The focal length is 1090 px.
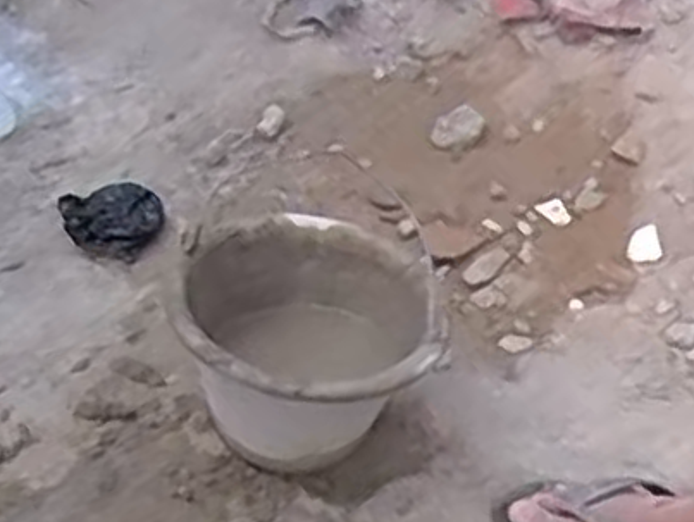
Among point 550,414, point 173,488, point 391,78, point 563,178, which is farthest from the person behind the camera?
point 391,78

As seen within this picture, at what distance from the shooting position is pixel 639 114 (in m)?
1.438

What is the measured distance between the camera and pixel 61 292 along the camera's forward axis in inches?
49.27

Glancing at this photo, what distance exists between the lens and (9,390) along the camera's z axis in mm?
1104

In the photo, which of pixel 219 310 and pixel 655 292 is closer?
pixel 219 310

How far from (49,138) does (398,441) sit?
714 millimetres

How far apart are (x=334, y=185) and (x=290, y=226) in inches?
13.23

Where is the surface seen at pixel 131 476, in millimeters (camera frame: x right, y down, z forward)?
(-207, 207, 1034)

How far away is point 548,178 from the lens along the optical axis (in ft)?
4.644

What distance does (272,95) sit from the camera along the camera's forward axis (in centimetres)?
154.9

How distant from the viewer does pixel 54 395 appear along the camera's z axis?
1105 mm

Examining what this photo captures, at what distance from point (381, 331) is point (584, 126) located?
0.515m

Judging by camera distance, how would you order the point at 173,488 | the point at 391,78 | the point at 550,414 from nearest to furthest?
1. the point at 173,488
2. the point at 550,414
3. the point at 391,78

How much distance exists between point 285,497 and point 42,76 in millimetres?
821

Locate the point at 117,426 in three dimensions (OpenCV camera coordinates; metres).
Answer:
(-0.229, 0.166, 1.077)

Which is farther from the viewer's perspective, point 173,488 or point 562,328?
point 562,328

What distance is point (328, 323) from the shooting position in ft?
3.590

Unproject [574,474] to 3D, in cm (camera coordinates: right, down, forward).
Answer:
(22.0, 20.9, 109.5)

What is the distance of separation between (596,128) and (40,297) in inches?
28.92

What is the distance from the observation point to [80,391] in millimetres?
1106

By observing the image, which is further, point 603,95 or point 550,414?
point 603,95

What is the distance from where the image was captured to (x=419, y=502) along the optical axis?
3.418 ft

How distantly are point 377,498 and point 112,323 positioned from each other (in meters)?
0.372
